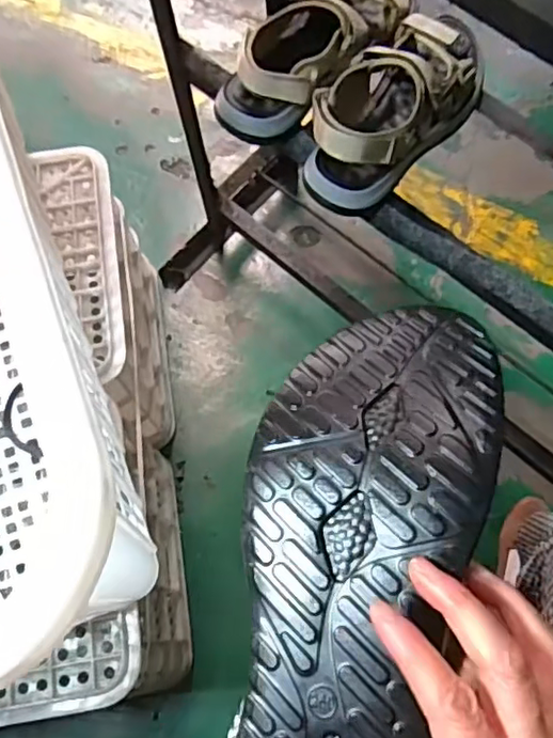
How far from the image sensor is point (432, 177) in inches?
46.54

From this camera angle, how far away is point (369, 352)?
0.316 m

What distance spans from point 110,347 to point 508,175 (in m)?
0.811

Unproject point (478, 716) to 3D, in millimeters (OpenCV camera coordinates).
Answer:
(72, 123, 221)

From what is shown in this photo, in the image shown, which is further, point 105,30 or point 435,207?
point 105,30

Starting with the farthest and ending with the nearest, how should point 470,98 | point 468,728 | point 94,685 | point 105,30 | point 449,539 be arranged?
point 105,30 > point 470,98 > point 94,685 > point 449,539 > point 468,728

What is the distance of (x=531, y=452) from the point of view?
0.918 metres

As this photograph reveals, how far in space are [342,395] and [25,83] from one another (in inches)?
47.69

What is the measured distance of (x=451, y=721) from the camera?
0.718 feet

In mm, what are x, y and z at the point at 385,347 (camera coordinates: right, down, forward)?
(53, -10, 315)

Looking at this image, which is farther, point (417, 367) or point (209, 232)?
point (209, 232)

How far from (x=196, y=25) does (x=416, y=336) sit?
1261 mm

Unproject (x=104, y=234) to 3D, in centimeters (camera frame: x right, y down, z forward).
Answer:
(-21.7, -16.9, 83.5)

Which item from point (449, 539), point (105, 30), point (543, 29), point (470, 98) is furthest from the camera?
point (105, 30)

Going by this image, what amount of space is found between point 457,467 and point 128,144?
1.115m

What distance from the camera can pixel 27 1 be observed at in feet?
4.474

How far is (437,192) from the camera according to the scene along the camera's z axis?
1180mm

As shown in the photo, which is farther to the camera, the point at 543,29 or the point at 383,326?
the point at 543,29

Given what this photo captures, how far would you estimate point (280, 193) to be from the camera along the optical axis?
3.904 ft

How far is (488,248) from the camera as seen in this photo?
3.742ft

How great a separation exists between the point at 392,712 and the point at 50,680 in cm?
50.9

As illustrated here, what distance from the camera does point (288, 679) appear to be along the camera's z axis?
274mm

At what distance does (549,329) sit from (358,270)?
20.02 inches
